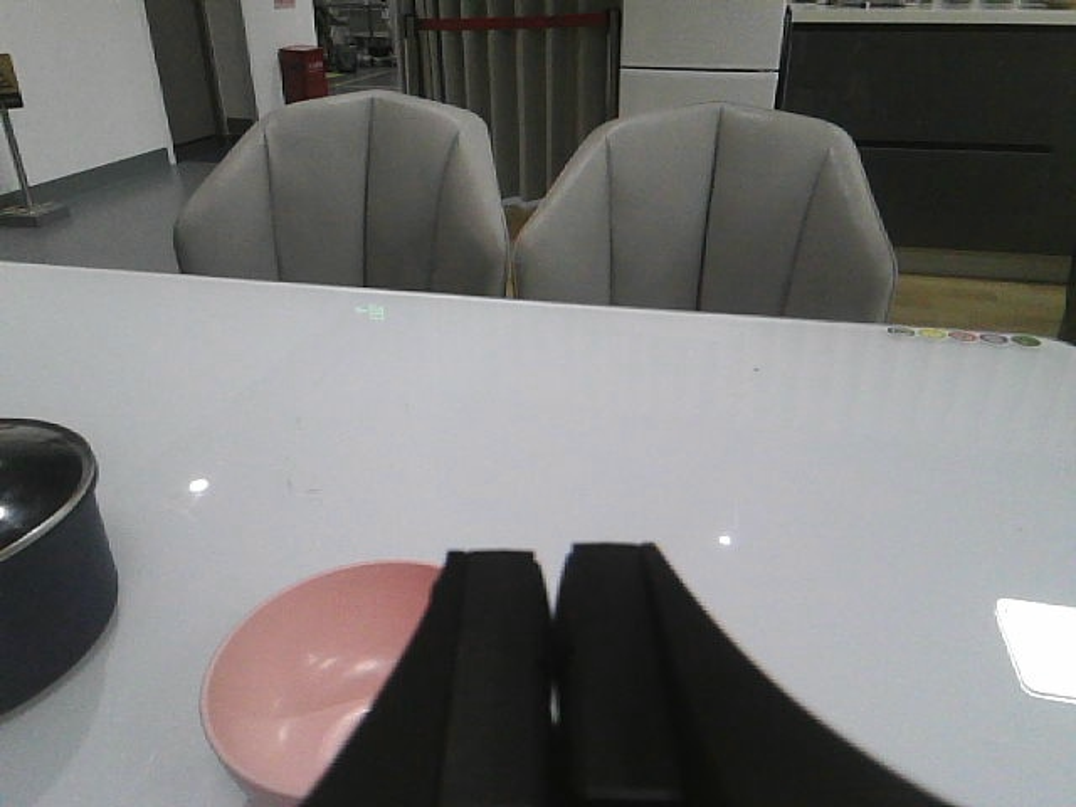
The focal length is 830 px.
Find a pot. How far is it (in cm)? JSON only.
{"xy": [58, 570], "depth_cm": 40.3}
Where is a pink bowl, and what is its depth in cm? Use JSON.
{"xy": [300, 671], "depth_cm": 40.0}
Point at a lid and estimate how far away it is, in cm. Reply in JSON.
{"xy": [46, 463], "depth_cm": 49.7}
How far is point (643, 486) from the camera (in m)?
0.583
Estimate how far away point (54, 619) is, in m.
0.408
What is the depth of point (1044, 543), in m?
0.522
